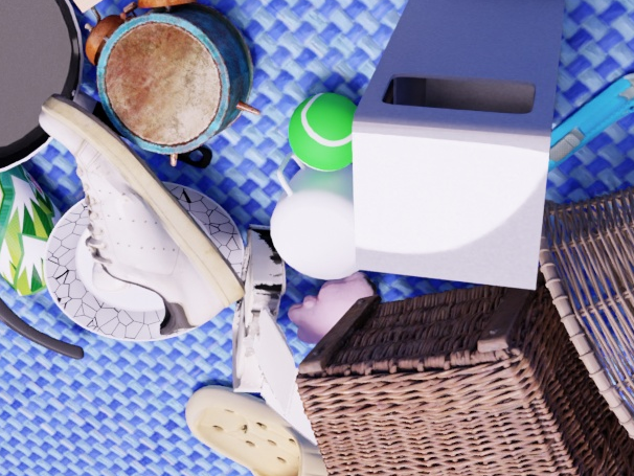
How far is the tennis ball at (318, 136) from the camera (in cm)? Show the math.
Edges: (324, 92), (324, 171)
Real size across the line of sight ≈ 6.6 cm
Size in pixels = 171 - 92 = 79 px
Focal length ≈ 960 px
Distance from the camera = focal length * real size / size in pixels = 960 * 6.6 / 79 = 80.2 cm
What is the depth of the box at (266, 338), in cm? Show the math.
Edges: (263, 226), (300, 434)
Real size across the line of sight ≈ 19.4 cm
Size in pixels = sqrt((300 - 263)^2 + (434 - 226)^2) = 211 px
Distance from the camera = focal length * real size / size in pixels = 960 * 19.4 / 211 = 88.3 cm
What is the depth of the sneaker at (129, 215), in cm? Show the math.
Edges: (41, 106), (222, 310)
Real size across the line of sight ≈ 23.4 cm
Size in pixels = sqrt((222 - 41)^2 + (310 - 106)^2) = 273 px
Distance from the camera = focal length * real size / size in pixels = 960 * 23.4 / 273 = 82.3 cm
